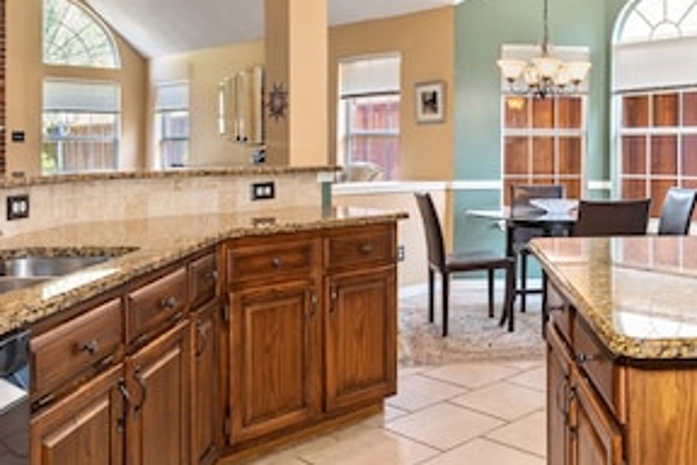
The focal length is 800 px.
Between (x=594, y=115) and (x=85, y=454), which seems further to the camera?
(x=594, y=115)

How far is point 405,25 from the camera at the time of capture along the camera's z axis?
7.14 meters

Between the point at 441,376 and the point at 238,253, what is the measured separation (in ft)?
5.25

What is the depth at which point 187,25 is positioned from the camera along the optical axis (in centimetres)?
853

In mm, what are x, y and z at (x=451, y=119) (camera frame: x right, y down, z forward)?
(891, -969, 6817)

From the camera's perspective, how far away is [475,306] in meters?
5.90

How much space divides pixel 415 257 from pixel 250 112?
264 cm

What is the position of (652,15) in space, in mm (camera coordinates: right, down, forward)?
(2585, -1849, 6395)

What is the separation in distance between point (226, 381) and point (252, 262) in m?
0.41

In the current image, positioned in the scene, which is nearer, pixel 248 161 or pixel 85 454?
pixel 85 454

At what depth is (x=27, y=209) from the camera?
3030 millimetres

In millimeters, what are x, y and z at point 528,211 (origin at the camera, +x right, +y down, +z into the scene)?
(1231, -137, 5359)

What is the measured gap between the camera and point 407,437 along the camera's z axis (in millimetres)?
3339

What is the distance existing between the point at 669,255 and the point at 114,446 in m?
1.45

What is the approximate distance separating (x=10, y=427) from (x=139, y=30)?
327 inches

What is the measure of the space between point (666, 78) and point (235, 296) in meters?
4.69

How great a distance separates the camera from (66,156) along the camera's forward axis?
9.69m

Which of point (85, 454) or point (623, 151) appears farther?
point (623, 151)

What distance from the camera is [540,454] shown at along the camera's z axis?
3051 mm

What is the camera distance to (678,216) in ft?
16.3

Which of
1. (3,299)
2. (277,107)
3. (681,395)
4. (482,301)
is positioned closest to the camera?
(681,395)

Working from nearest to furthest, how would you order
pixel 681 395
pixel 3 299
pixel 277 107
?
pixel 681 395 → pixel 3 299 → pixel 277 107

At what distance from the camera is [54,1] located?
9152 millimetres
